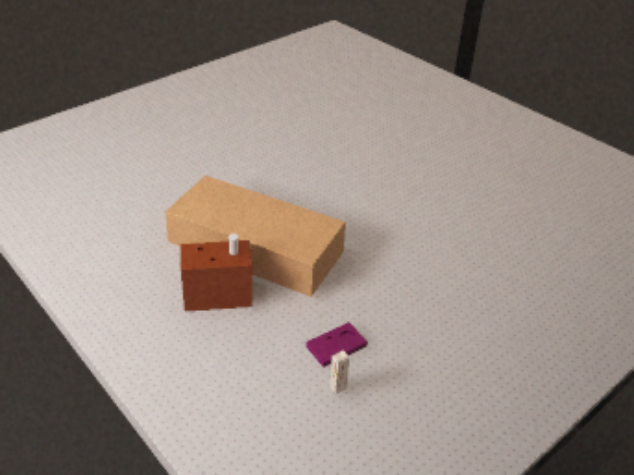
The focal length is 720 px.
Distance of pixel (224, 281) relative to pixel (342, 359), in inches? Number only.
7.5

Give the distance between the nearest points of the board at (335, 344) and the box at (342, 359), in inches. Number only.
1.1

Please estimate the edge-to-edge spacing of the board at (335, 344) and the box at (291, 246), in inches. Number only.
2.6

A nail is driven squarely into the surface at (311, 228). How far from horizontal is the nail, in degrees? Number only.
90

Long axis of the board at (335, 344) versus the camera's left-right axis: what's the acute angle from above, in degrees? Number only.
34

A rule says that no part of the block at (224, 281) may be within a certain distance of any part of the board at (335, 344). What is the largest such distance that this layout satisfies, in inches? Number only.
3.7

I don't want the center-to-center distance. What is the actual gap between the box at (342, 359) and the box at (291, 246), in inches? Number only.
5.6

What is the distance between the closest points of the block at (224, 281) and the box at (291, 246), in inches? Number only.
0.5

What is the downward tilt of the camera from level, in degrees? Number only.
40

